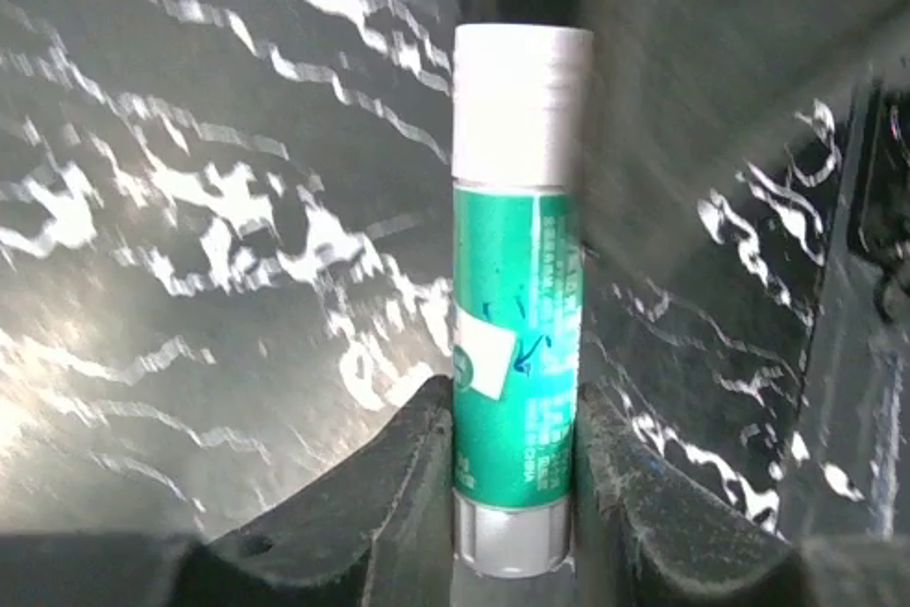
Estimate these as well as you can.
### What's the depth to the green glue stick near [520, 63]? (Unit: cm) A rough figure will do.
10cm

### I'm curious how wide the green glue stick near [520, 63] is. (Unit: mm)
18mm

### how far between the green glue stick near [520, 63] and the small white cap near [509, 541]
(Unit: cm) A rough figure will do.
7cm

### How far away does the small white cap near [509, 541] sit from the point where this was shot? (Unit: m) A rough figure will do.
0.12m

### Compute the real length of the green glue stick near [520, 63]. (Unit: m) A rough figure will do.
0.08m

